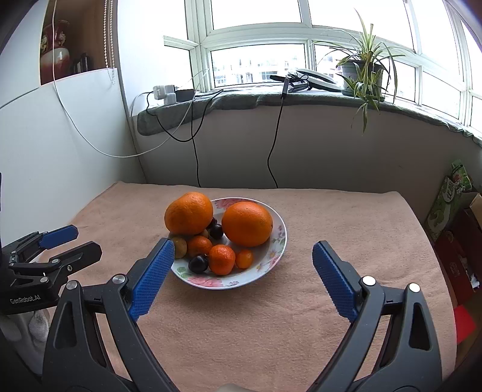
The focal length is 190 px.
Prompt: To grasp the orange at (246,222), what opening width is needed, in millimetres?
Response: 70 millimetres

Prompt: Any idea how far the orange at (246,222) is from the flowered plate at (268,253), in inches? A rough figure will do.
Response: I get 2 inches.

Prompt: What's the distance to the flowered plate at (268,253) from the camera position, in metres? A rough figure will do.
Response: Depth: 0.24 metres.

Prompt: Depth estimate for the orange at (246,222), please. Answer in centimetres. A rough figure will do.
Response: Looks like 24 centimetres.

